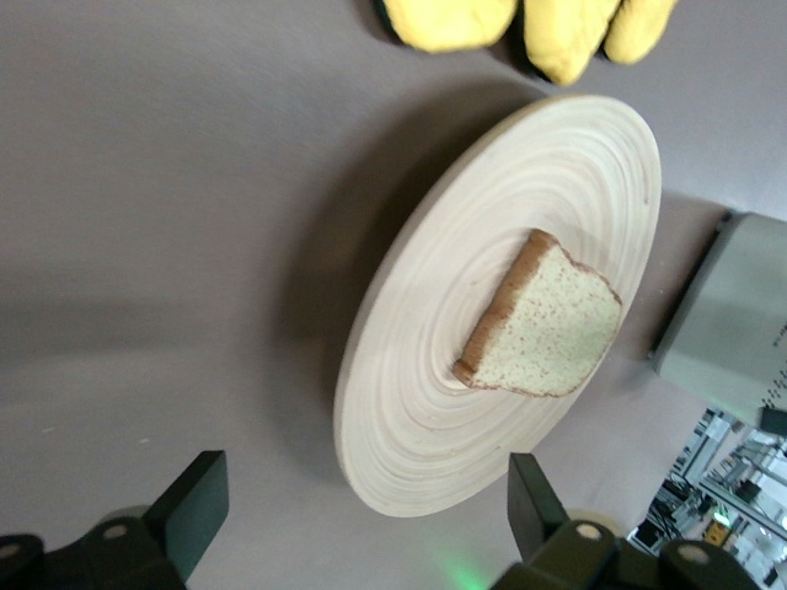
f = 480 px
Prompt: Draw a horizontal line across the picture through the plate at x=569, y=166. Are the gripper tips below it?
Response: Yes

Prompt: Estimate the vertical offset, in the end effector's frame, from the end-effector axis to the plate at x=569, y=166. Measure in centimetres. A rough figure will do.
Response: 13 cm up

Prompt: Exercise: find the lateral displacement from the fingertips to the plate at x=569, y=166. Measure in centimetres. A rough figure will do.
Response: 12 cm right

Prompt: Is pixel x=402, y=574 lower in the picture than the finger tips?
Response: Yes

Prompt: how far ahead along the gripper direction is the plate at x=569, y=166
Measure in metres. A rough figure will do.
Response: Approximately 0.15 m

